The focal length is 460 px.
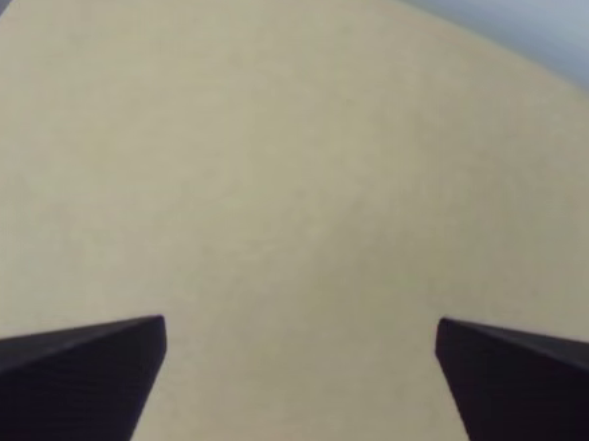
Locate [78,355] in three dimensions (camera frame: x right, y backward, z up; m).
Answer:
(-0.036, -0.069, -0.023)

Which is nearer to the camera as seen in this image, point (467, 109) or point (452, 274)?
point (452, 274)

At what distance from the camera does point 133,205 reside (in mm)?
306

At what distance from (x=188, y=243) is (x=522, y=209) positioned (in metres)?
0.282

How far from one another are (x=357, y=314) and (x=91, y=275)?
183 millimetres

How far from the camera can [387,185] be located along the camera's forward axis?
0.351 meters

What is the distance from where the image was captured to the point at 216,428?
0.273 m

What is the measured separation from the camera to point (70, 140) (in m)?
0.310

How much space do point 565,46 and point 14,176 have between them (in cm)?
55.5

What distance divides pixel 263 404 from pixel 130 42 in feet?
0.970

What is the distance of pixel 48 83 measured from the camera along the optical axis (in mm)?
319

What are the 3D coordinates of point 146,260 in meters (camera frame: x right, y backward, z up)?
(-0.098, -0.297, -0.027)

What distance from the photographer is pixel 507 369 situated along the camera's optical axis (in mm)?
77

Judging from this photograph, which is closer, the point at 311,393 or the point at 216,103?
the point at 311,393

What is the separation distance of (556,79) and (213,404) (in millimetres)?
471

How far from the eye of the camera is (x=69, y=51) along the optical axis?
0.331 metres

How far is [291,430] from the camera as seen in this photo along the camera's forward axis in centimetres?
28.2

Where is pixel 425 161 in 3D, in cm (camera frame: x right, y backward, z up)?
(10.7, -36.6, 4.8)

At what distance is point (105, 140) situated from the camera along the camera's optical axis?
315mm

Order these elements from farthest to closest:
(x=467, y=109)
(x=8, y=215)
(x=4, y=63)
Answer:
(x=467, y=109)
(x=4, y=63)
(x=8, y=215)

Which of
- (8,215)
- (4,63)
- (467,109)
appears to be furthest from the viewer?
(467,109)

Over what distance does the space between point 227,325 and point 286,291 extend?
4.6 cm

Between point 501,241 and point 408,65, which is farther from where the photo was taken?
point 408,65
